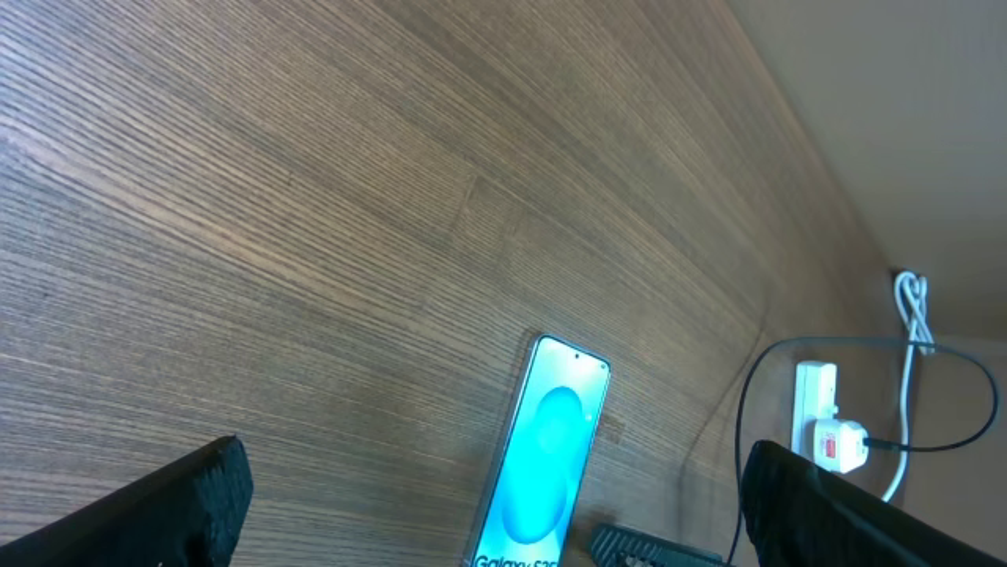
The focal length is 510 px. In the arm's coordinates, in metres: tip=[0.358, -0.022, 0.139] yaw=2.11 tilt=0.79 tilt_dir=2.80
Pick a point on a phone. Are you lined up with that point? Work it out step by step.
Phone: at (526, 511)
Where the gripper would land, going straight down: (276, 364)
Offset right in the picture: about 0.139 m
Offset up in the picture: about -0.096 m
Picture right, in the arm's axes = (cos(yaw), sin(yaw)) = (cos(2.11), sin(2.11)) = (-0.513, 0.858)
Picture up, in the arm's axes = (-sin(yaw), cos(yaw)) = (-0.858, -0.513)
Move = offset right * picture right + offset up * picture up = 0.139 * (-0.513, 0.858) + (-0.096) * (-0.858, -0.513) = (0.011, 0.169) m
Goal = tip + move = (0.358, -0.022) + (0.011, 0.169) = (0.369, 0.147) m
Distance to move = sqrt(0.011^2 + 0.169^2) = 0.169 m
Lined up (within 0.02 m)? 0.169 >= 0.02, so no
